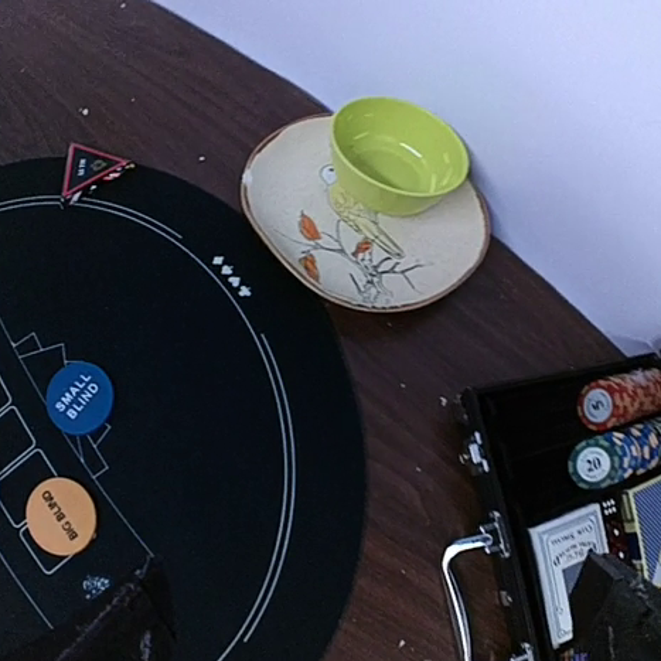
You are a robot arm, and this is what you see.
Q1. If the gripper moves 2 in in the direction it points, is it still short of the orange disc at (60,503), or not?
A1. Yes.

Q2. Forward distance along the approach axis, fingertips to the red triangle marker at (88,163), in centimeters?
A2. About 30.0 cm along the axis.

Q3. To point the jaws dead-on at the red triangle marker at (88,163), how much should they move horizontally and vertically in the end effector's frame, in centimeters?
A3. Shift 23.7 cm left and 8.5 cm up.

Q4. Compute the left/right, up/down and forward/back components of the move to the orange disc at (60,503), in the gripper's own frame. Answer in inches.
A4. You'd move 7.6 in left, 4.0 in down and 4.5 in forward.

